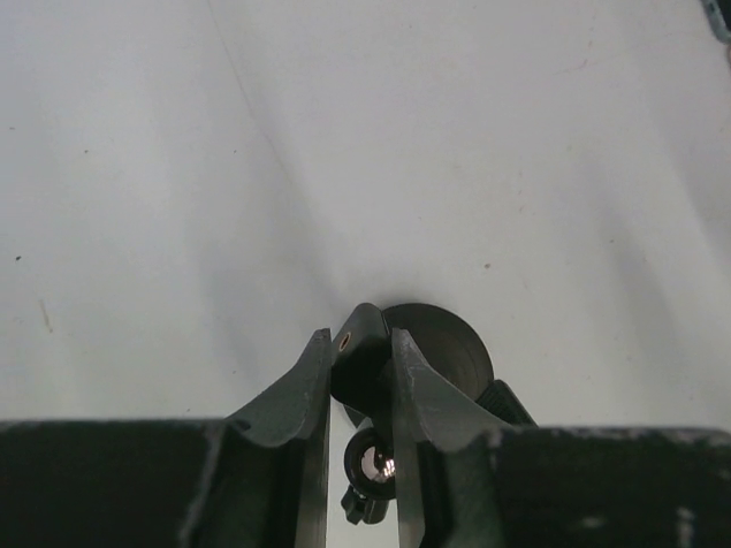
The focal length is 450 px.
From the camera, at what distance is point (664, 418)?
0.37 metres

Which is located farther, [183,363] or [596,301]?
[596,301]

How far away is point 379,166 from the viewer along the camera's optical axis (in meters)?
0.37

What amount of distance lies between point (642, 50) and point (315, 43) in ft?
0.99

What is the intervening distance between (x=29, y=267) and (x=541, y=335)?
402mm

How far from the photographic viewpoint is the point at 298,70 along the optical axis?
1.230ft

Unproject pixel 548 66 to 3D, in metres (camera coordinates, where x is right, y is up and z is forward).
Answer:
(0.165, 0.187, 0.402)

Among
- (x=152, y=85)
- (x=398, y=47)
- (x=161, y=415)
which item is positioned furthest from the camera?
(x=398, y=47)

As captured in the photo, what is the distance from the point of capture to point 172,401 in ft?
1.09

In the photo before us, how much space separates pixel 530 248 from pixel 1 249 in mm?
411

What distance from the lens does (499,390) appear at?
175mm

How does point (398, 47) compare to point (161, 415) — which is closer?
point (161, 415)

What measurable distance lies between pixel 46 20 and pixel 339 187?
265 millimetres

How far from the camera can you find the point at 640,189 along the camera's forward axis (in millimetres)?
397

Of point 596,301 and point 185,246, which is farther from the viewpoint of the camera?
point 596,301

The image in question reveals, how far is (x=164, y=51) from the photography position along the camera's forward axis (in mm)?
364

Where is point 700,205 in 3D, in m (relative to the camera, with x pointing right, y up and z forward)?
(0.304, 0.062, 0.402)

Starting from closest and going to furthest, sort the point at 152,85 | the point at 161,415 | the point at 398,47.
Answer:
1. the point at 161,415
2. the point at 152,85
3. the point at 398,47

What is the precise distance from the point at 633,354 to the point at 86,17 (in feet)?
1.73

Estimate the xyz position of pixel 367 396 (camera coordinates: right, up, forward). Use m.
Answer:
(0.001, -0.040, 0.147)

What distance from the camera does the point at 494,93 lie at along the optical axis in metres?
0.39

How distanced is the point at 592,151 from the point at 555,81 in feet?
0.23

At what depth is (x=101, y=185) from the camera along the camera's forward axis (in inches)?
13.63
